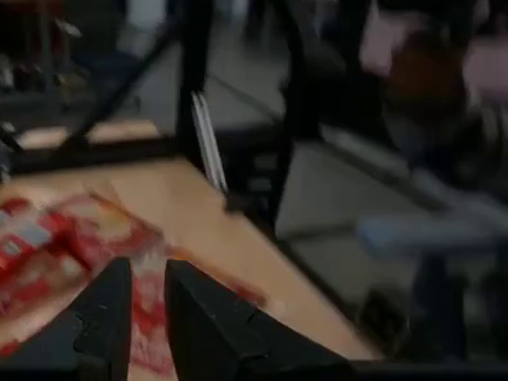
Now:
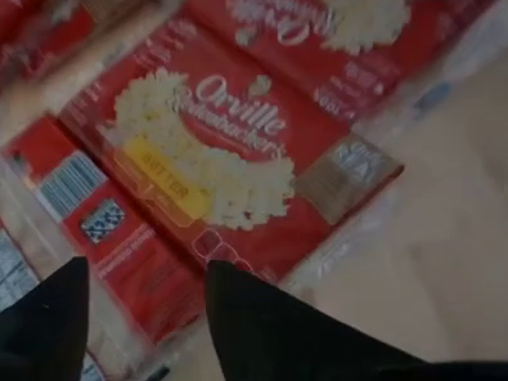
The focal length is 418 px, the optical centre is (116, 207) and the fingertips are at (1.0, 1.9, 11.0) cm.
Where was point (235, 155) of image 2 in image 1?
[151, 371]
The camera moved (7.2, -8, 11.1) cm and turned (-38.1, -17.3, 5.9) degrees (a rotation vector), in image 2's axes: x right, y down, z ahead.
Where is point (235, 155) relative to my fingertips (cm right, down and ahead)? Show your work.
Match in image 1: (151, 371)
Lens distortion: small
Without the rotation = (151, 371) rotated by (38.1, 17.3, -5.9) degrees = (290, 69)
Disparity in y = 69 - 155 = -86 px
Pixels from centre = 69 - 207 = -138 px
Depth = (focal length * move down - pixels from centre * move ahead) / disparity = (418 * (-8) - (-138) * 11.1) / (-86) = (-3344 - (-1531.8)) / (-86) = -1812.2 / (-86) = 21.1 cm
Right of the camera = (x - centre x) * depth / focal length = (235 - 116) * 21.1 / 418 = 6.0 cm
Down from the camera = (y - centre y) * depth / focal length = (155 - 207) * 21.1 / 418 = -2.6 cm
From the fingertips = (right, down, depth) - fingertips = (6.0, -2.6, 21.1) - (1.0, 1.9, 11.0) = (5.0, -4.5, 10.1) cm
Between the fingers? no
